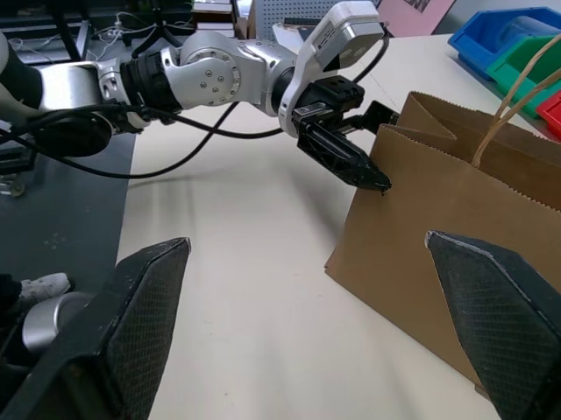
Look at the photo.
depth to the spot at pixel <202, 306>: 11.4 inches.
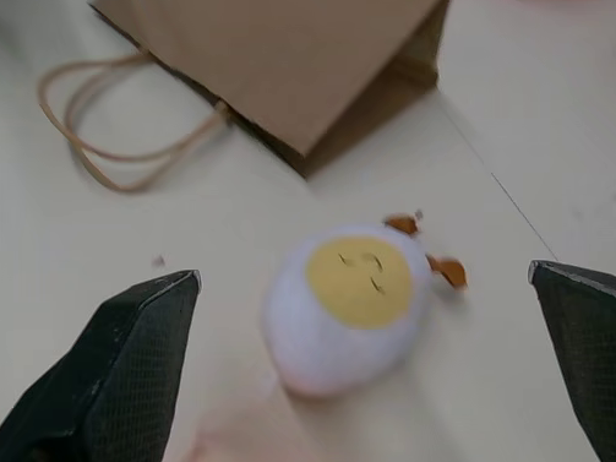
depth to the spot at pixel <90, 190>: 9.8 inches.
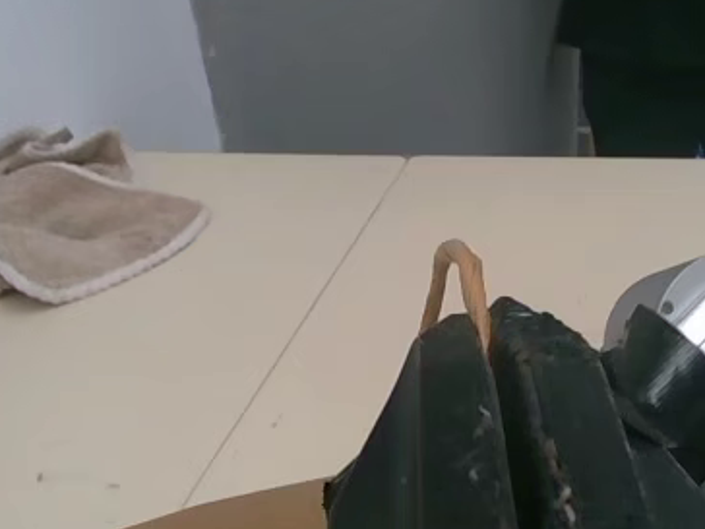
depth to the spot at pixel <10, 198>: 27.9 inches.
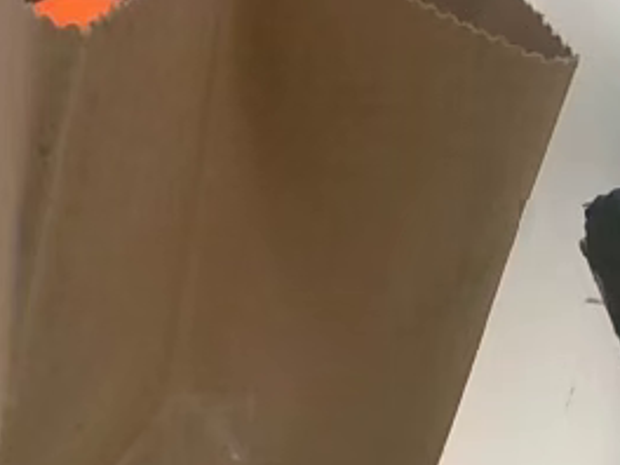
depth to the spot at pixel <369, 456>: 6.9 inches.
